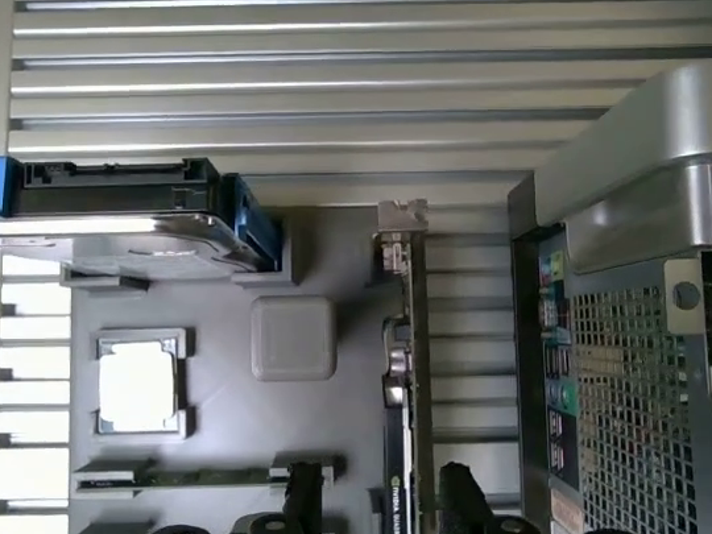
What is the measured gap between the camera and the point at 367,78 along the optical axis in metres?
0.337

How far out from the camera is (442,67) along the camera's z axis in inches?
13.32

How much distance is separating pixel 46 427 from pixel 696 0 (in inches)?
19.49

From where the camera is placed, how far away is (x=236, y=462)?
0.303 m

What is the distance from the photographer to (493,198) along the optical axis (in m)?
0.328

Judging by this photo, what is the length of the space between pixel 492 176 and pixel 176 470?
10.41 inches

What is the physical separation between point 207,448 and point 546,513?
0.199 m

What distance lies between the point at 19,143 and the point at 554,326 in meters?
0.350

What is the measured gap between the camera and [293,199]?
12.88 inches

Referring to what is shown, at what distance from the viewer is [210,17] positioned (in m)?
0.341

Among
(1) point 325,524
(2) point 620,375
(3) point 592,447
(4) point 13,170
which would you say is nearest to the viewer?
(4) point 13,170

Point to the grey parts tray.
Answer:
(302, 245)

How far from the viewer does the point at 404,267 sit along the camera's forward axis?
0.240 metres

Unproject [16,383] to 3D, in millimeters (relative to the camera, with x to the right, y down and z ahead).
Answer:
(-211, 72, 311)

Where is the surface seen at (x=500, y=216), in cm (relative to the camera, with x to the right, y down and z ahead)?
(9.0, -3.1, 32.7)

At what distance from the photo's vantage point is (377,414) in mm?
309

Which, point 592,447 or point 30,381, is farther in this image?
point 30,381

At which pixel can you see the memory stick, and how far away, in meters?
(182, 479), 0.284 meters

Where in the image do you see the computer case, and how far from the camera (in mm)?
(657, 356), 194 mm

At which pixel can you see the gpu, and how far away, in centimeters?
(400,397), 23.8 centimeters

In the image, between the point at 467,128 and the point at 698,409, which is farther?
the point at 467,128
